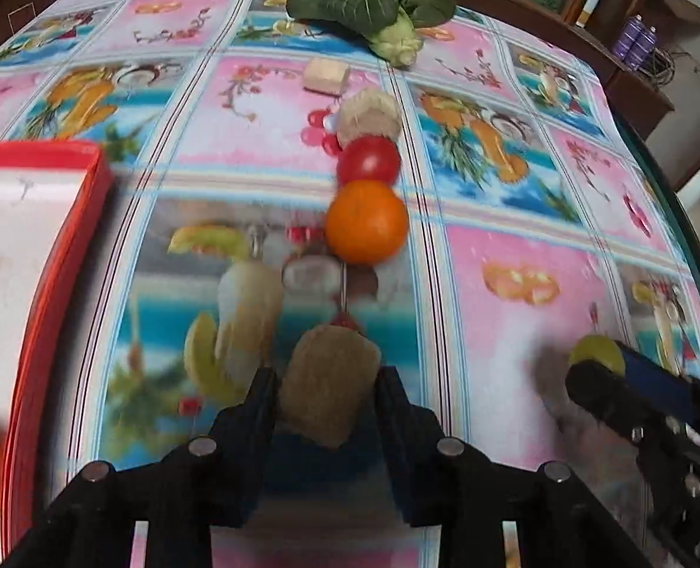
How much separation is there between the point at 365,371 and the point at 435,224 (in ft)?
0.329

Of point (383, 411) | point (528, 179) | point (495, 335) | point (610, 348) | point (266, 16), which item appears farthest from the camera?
point (266, 16)

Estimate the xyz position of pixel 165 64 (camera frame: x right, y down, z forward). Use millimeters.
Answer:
(-134, -164, 208)

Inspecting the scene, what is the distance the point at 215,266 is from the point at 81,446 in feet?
0.301

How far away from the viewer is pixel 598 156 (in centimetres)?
28.3

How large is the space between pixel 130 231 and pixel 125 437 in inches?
3.52

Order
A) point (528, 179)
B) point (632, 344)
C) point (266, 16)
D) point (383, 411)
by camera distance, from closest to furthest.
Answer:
point (383, 411), point (632, 344), point (528, 179), point (266, 16)

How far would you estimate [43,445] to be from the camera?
0.090 m

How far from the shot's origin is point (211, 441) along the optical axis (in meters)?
0.070

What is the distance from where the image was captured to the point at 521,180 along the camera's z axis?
0.719 ft

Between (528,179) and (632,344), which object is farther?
(528,179)

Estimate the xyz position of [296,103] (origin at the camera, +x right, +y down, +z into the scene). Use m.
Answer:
(-0.032, -0.113, 0.205)

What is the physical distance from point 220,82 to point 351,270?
16.2cm

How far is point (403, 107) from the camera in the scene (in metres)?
0.227

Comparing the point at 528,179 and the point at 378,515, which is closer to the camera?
the point at 378,515

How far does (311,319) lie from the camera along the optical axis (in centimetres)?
14.1

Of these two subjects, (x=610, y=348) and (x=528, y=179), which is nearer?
(x=610, y=348)

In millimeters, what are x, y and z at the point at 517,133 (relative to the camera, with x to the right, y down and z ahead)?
(136, -120, 252)

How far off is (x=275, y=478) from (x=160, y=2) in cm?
42.6

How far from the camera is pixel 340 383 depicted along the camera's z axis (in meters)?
0.101

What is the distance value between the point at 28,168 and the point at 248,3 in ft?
0.887

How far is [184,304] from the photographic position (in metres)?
0.132

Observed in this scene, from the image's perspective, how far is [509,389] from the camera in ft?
0.477
